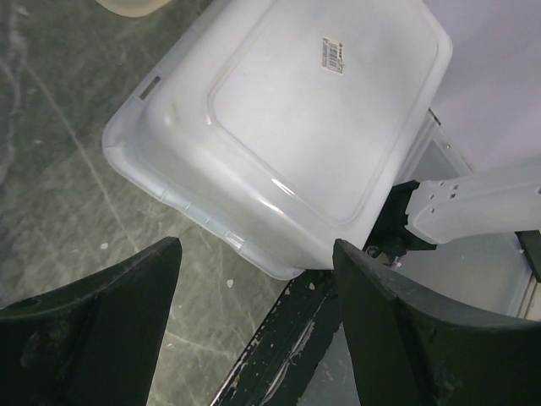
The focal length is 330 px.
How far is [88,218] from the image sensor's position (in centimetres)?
36.7

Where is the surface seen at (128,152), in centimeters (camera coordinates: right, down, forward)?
(-16.4, -6.1, 38.4)

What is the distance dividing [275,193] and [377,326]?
0.23 m

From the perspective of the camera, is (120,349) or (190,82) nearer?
(120,349)

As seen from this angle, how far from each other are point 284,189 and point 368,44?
0.684 feet

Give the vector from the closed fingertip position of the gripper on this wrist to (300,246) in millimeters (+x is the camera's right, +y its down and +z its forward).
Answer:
(30, 23, 183)

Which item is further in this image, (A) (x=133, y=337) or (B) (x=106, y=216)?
(B) (x=106, y=216)

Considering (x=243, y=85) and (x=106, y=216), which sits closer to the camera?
(x=243, y=85)

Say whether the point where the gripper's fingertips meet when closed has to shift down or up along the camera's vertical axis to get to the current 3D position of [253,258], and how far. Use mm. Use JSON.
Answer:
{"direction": "down", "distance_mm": 52}

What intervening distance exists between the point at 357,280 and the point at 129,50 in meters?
0.41

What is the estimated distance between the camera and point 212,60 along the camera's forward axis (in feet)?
0.95

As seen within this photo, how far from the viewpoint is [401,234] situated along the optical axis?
0.41 metres

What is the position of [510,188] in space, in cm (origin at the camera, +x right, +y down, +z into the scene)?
(20.7, -1.5, 28.1)

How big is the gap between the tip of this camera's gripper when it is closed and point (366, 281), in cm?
5.8

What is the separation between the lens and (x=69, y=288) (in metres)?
0.09

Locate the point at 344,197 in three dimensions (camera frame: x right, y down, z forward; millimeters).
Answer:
(78, -8, 347)

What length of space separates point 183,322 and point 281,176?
229mm

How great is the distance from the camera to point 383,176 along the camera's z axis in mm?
375

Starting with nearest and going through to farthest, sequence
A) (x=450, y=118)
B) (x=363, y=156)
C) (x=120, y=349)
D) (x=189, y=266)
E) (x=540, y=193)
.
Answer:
(x=120, y=349), (x=540, y=193), (x=363, y=156), (x=189, y=266), (x=450, y=118)

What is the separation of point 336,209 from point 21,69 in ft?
1.19

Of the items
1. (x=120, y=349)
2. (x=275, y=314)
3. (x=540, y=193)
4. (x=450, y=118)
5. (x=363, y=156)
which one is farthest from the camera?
(x=450, y=118)

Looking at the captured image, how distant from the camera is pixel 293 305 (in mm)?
477

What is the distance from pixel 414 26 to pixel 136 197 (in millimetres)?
408

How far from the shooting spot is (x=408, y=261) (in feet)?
1.94

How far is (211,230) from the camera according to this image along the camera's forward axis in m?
0.41

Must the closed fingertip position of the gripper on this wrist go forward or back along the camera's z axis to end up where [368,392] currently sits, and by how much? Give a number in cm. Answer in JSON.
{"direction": "back", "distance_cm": 5.1}

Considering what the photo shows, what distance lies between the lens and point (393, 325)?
0.254 feet
